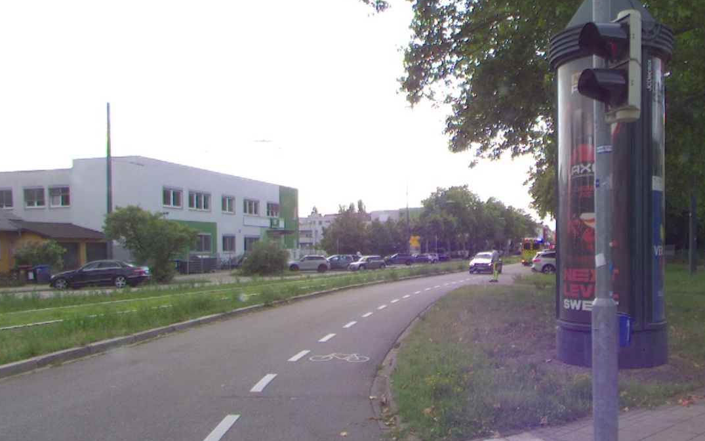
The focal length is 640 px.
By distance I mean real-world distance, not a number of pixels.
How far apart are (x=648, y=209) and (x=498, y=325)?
4.55 m

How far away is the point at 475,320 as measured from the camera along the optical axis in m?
12.8

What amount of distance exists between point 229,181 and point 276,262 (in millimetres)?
18402

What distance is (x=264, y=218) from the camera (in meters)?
73.8

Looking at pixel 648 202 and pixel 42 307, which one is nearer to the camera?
pixel 648 202

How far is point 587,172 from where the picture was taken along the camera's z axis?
816cm

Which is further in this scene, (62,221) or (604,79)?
(62,221)

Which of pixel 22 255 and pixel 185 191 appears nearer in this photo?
pixel 22 255

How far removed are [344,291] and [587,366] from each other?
16.1 metres

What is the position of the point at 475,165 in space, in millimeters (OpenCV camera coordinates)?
(4780, -2062, 24531)

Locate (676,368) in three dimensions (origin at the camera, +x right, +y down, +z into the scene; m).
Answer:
(4.31, 1.89, 8.00)

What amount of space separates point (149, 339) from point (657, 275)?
325 inches

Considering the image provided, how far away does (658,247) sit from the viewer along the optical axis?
805 cm

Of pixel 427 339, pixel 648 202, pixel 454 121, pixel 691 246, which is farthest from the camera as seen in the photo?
pixel 691 246

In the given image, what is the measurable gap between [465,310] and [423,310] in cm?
183

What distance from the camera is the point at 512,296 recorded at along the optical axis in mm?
18057

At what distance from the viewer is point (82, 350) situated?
32.6 ft

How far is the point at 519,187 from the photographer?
38303mm

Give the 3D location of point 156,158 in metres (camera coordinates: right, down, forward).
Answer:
(-16.08, -4.90, 57.17)

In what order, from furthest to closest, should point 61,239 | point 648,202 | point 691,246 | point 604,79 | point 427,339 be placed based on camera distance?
point 61,239 → point 691,246 → point 427,339 → point 648,202 → point 604,79

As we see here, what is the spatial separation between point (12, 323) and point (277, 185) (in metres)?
62.4

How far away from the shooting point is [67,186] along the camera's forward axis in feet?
190

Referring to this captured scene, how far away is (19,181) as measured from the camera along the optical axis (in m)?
59.6
